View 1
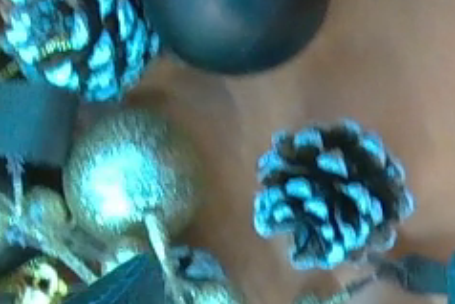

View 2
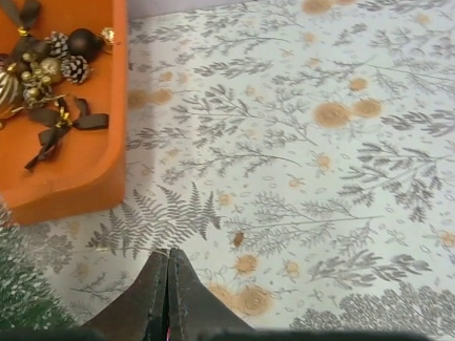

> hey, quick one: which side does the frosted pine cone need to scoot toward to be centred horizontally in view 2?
Right
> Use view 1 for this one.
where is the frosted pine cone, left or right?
Right
